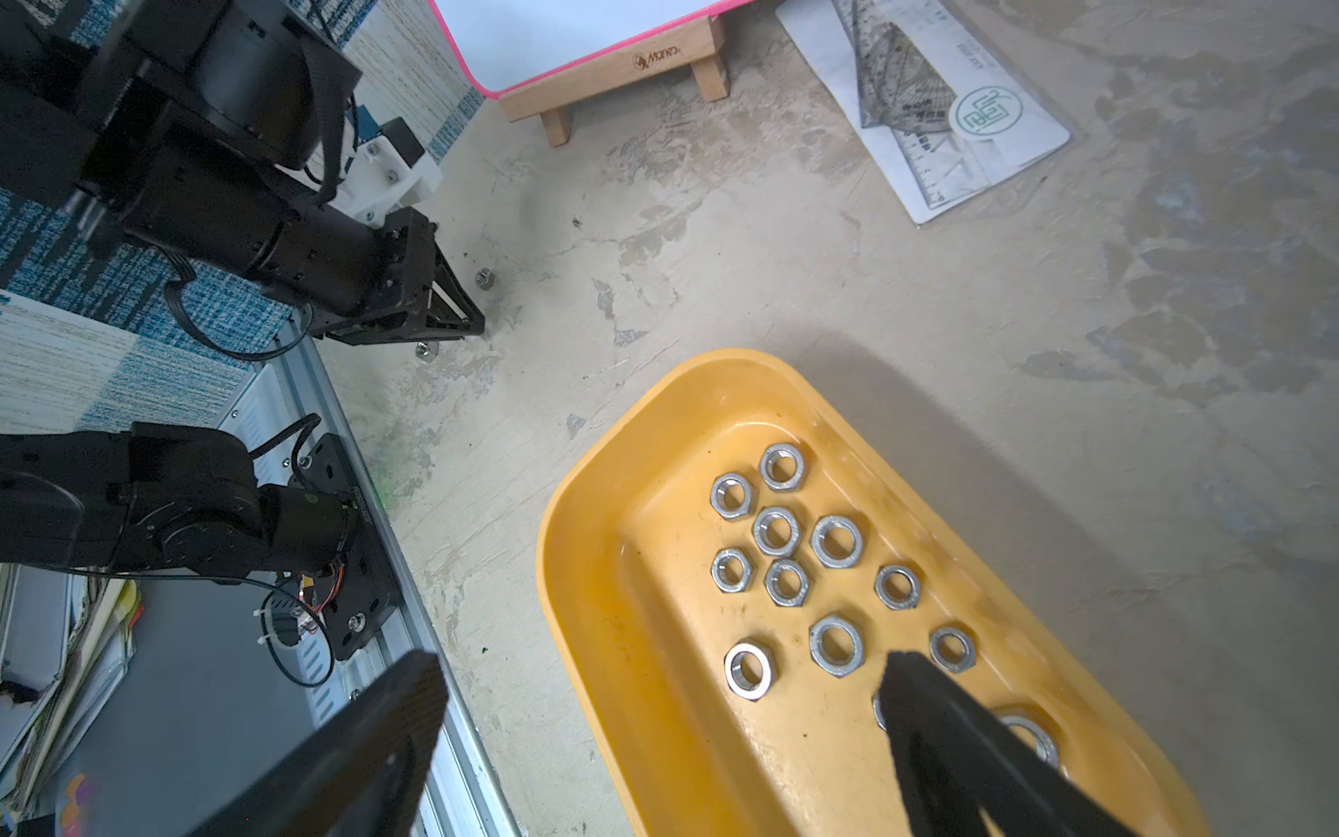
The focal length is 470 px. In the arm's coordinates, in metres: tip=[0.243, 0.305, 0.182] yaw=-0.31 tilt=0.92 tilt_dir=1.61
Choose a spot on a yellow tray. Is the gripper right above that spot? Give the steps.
Yellow tray: pixel (718, 762)
Spot straight below the gripper: (803, 645)
Error right in the image ≈ -0.046 m
Error up in the image ≈ -0.052 m
Image right, in the arm's axes = (cos(yaw), sin(yaw)) = (cos(-0.31), sin(-0.31)) = (0.952, -0.305)
Image up, in the arm's axes = (-sin(yaw), cos(yaw)) = (0.305, 0.952)
Move = error right × image right + error up × image up = -0.046 × (0.952, -0.305) + (-0.052) × (0.305, 0.952) = (-0.060, -0.035) m
New position = tip + move = (0.243, 0.305) + (-0.060, -0.035) = (0.183, 0.270) m
Distance to move = √((-0.060)² + (-0.035)²) = 0.069 m
Lined up (within 0.02 m)? 0.069 ≥ 0.02, so no
